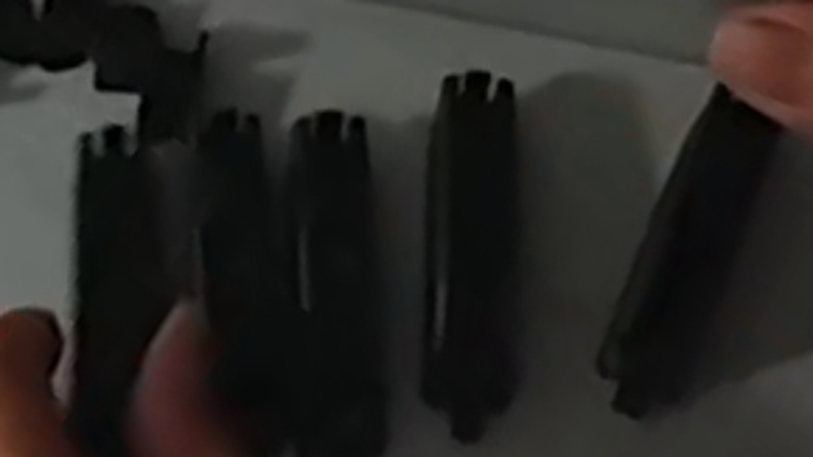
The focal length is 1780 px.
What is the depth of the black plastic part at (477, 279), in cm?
36.2
